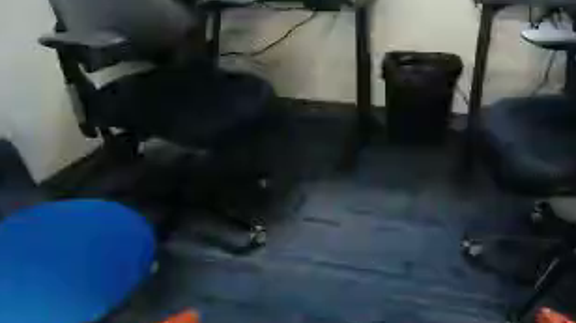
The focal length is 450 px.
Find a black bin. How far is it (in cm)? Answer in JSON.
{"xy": [421, 79], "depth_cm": 200.6}
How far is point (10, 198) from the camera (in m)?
1.615
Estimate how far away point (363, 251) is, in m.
1.576
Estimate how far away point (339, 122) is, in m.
2.477
